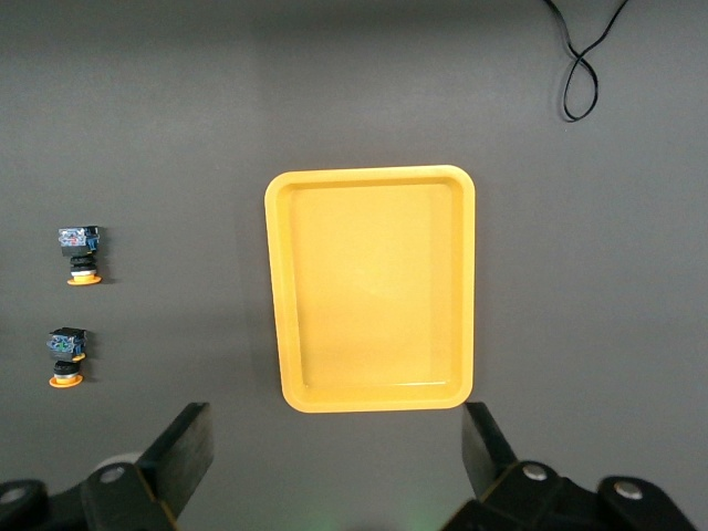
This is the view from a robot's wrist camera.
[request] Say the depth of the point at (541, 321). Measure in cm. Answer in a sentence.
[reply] Looking through the camera, the point at (541, 321) is about 59.3 cm away.
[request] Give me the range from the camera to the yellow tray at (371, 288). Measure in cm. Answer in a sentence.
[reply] The distance from the camera to the yellow tray at (371, 288) is 58.6 cm.
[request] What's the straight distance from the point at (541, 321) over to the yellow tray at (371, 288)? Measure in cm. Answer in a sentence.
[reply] Measured in 3D, the distance from the point at (541, 321) to the yellow tray at (371, 288) is 24.2 cm.
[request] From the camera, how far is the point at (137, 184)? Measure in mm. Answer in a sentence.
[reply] Measured from the camera, the point at (137, 184) is 564 mm away.
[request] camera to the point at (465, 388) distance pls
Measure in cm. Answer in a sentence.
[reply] From the viewpoint of this photo, the point at (465, 388) is 59.1 cm away.
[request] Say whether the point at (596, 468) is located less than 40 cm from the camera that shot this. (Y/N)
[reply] N
